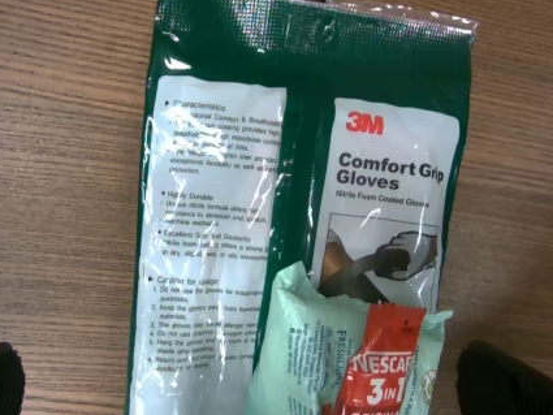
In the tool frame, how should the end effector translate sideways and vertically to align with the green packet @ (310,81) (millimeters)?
28 millimeters to the right; 47 millimeters up
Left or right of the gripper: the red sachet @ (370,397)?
right
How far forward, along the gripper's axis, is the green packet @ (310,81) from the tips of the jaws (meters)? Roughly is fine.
approximately 0.11 meters
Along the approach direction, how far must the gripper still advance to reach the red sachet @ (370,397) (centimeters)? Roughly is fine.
approximately 2 centimeters
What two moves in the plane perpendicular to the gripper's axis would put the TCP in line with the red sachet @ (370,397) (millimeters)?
41 millimeters to the right; 36 millimeters down
